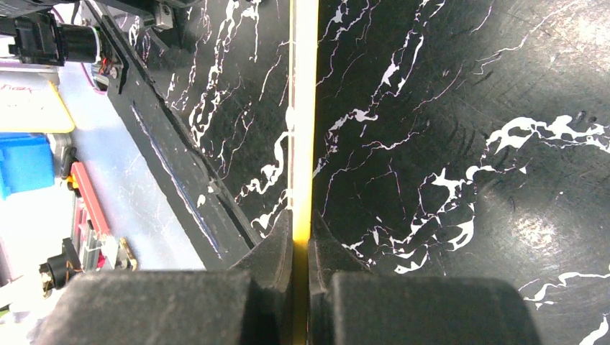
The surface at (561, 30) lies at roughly 164 millimetres from the camera.
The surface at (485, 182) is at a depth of 202 millimetres.
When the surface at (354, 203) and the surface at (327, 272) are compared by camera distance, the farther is the surface at (354, 203).
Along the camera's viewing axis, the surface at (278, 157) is 325 millimetres out.
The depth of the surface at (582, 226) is 173 millimetres.
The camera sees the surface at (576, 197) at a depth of 173 millimetres.
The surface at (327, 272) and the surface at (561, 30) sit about 187 millimetres from each other.
